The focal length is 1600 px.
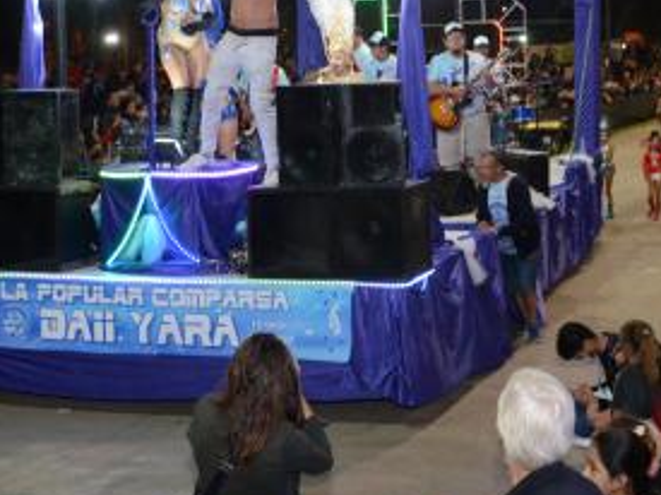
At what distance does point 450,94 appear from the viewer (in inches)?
700

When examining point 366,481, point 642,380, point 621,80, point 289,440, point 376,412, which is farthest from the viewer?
point 621,80

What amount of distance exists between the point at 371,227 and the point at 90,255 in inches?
107

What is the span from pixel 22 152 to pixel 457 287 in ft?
12.0

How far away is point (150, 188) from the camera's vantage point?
12696 mm

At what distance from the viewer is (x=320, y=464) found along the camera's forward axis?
5.43m

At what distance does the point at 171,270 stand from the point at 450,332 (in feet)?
7.39

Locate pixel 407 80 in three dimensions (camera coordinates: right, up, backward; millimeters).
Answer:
(635, 1377, -13141)

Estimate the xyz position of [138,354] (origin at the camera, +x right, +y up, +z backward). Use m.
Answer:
(-1.43, -0.80, -11.99)

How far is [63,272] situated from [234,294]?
5.39 feet

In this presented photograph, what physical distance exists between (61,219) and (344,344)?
267cm

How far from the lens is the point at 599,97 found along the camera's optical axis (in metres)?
21.2

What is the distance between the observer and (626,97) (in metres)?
42.4

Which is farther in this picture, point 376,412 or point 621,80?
point 621,80

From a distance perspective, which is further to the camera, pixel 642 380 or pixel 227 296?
pixel 227 296

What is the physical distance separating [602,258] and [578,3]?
322 centimetres

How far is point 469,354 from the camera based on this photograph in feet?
41.6

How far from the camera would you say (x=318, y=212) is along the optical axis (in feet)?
38.7

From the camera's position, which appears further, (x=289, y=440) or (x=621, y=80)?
(x=621, y=80)

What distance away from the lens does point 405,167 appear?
467 inches

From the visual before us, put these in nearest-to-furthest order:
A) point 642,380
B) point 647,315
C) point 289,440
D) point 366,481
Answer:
point 289,440
point 642,380
point 366,481
point 647,315

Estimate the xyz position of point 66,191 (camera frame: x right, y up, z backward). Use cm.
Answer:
(-210, 45, -1277)

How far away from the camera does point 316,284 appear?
1164 cm
